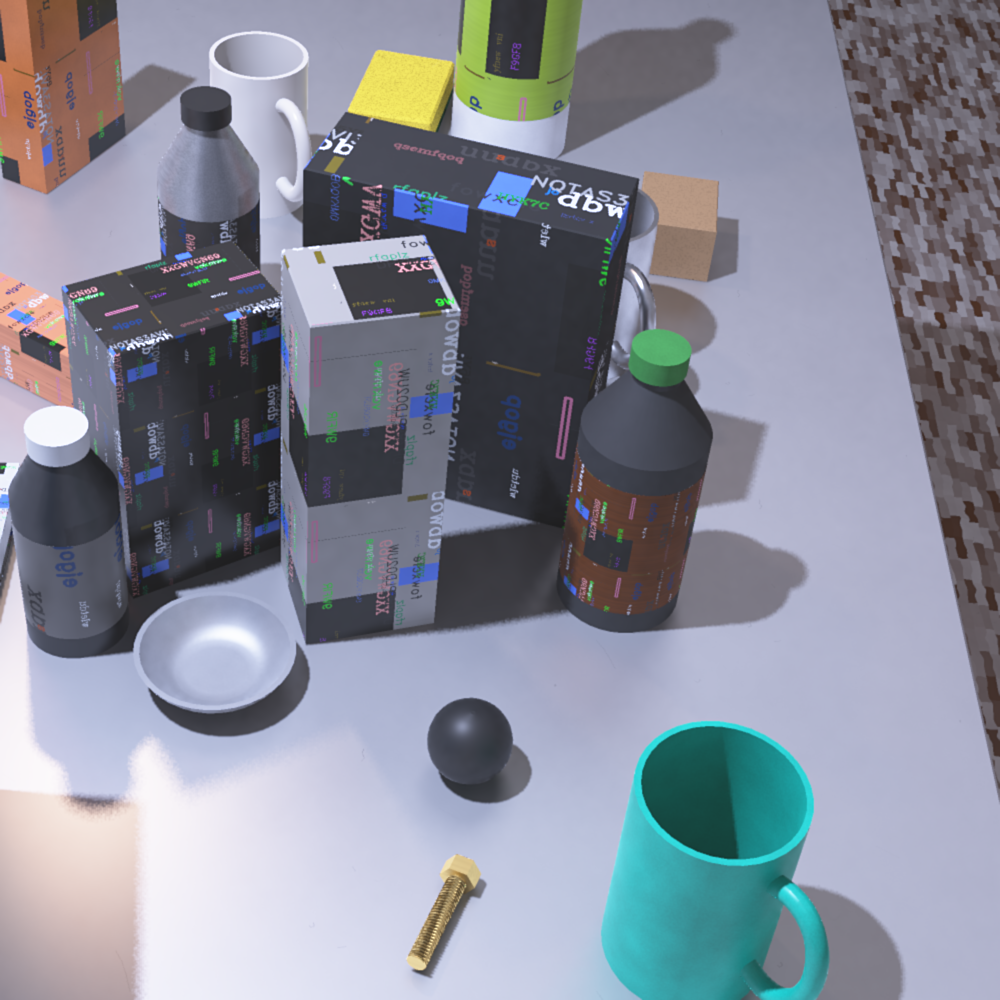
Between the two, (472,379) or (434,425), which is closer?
(434,425)

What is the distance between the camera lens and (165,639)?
0.910 m

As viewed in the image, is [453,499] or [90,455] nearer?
[90,455]

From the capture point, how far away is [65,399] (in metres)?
1.047

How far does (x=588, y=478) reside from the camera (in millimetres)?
899

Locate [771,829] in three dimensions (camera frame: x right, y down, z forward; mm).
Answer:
(122, 148, 781)

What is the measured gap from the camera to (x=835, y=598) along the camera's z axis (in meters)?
0.990

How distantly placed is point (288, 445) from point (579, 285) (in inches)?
6.76

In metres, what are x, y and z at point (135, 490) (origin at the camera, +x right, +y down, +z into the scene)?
(-0.188, -0.005, 0.893)

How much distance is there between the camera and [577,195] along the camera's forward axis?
0.904m

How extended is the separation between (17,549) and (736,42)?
0.862m

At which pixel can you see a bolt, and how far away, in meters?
(455,885), 0.810 meters

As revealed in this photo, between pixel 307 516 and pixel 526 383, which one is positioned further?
pixel 526 383

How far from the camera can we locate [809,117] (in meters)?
1.397

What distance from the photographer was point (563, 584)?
961 millimetres

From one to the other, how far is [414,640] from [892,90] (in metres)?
2.443

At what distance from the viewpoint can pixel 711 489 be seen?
1050 millimetres

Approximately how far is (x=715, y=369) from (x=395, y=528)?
0.332 metres

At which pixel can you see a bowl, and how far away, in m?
[214,651], 0.914 m
